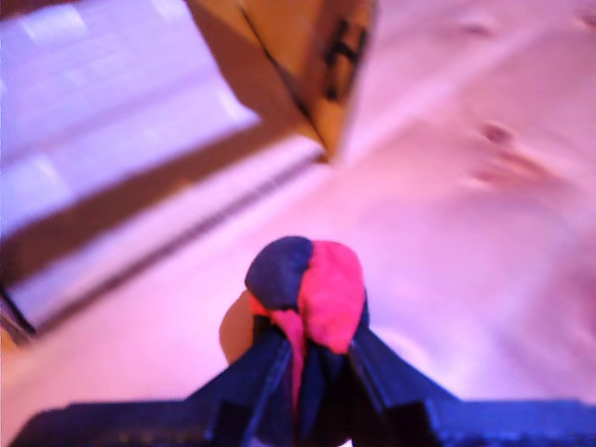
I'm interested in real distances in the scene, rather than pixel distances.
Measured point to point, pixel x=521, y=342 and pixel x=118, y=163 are 17.2 cm apart.
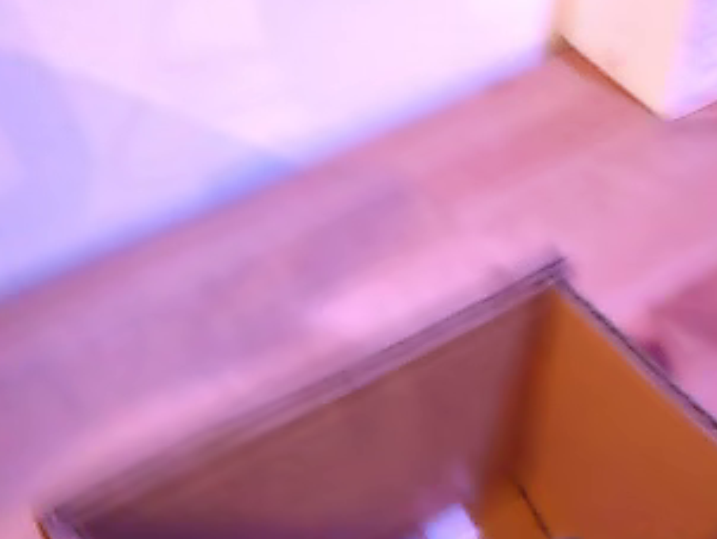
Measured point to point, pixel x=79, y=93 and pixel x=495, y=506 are 27.9 cm apart.
